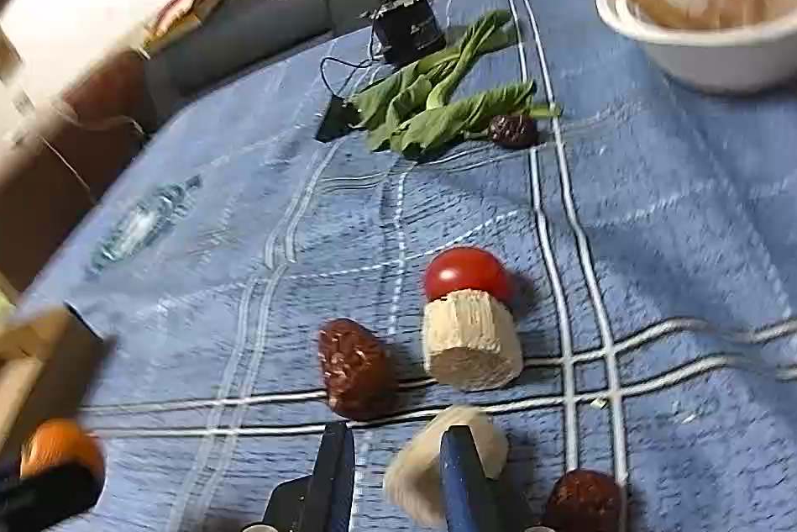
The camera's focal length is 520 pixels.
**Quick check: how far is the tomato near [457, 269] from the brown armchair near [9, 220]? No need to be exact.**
167 cm.

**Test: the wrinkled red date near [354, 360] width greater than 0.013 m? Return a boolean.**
True

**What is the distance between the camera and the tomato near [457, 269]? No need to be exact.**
19 cm.

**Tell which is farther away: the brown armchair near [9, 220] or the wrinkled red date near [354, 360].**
The brown armchair.

